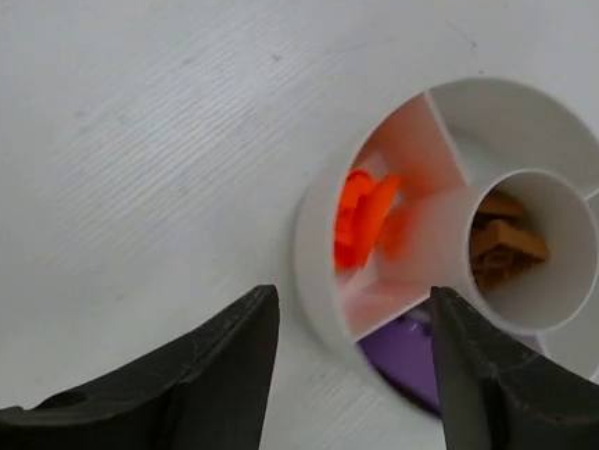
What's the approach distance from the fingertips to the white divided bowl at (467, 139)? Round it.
0.15 m ahead.
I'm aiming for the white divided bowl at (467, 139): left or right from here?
I'd say right.
